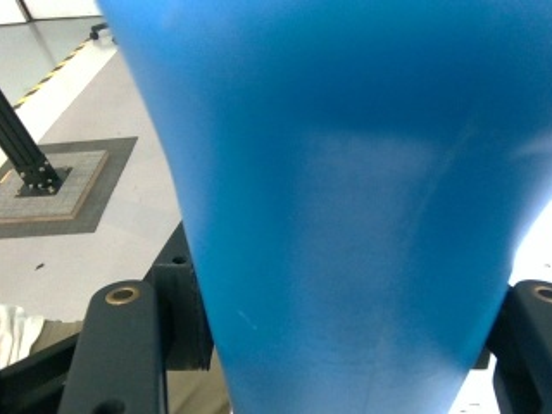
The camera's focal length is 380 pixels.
Prompt: Depth estimate for the blue bottle near (345,173), please. A rough figure will do.
Response: 4cm.

Prompt: Is it the spot at pixel (163,99) or the spot at pixel (95,31) that's farther from the camera?
Response: The spot at pixel (95,31).

Prompt: Which is at less depth: the spot at pixel (428,130) or the spot at pixel (266,357)?
Response: The spot at pixel (428,130).

